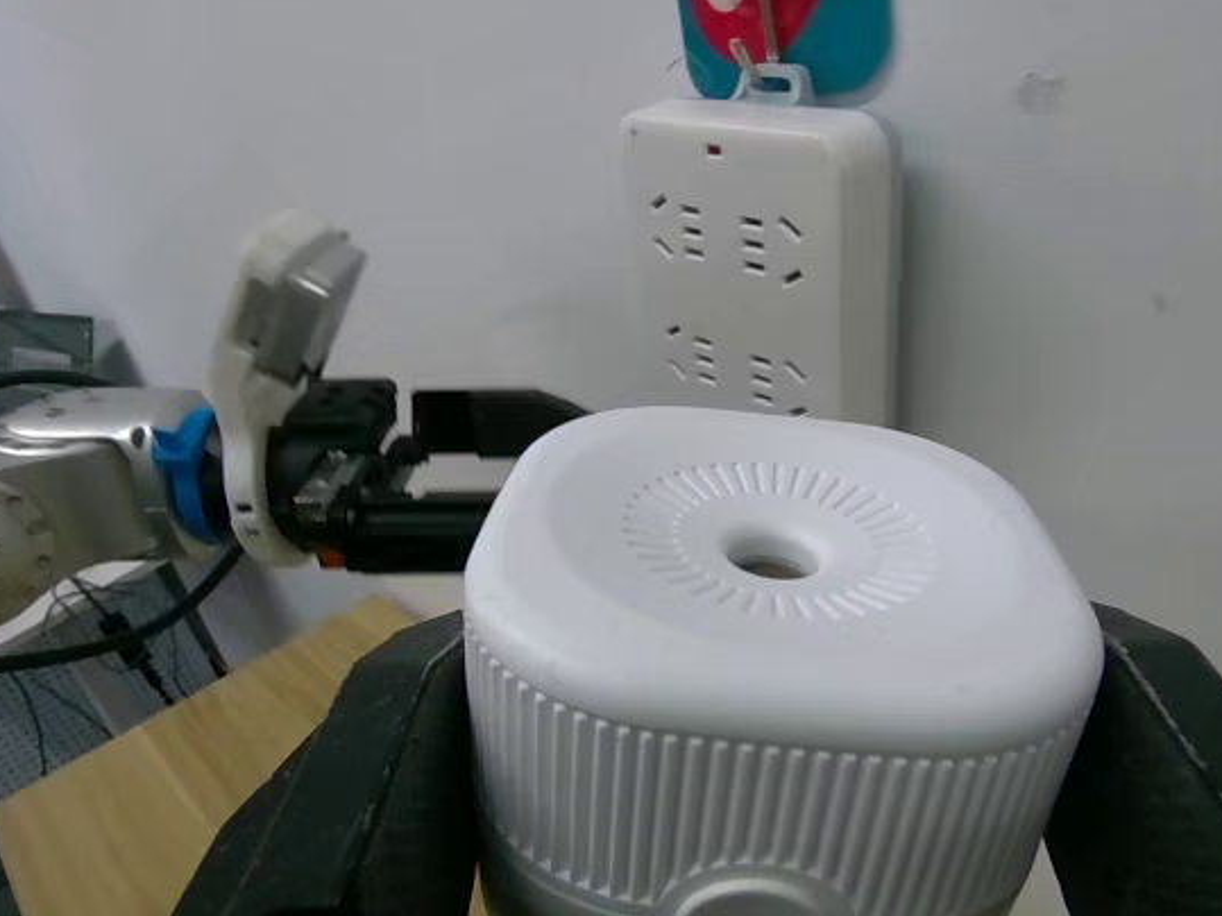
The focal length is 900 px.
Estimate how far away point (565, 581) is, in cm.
7.2
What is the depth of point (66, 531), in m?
0.285
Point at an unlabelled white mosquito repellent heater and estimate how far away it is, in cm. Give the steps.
Pixel: (774, 604)
Endpoints: (474, 742), (1078, 742)
Size in the image = 1078 - 474 = 604 px
Actual size ≈ 4.9 cm
Depth = focal length × actual size / size in the image = 900 × 4.9 / 604 = 7.3 cm
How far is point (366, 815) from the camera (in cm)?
6.2
